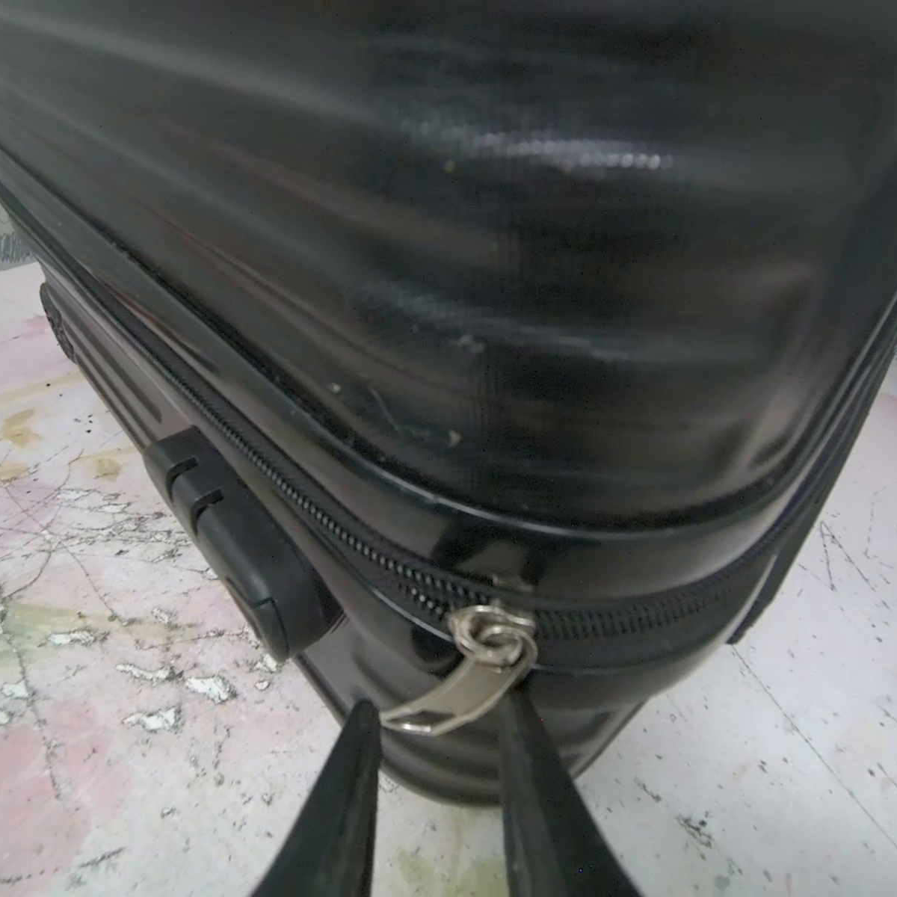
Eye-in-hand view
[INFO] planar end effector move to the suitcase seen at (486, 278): right: 0.01 m and up: 0.08 m
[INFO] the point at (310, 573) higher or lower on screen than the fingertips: higher
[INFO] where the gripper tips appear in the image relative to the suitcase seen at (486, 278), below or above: below
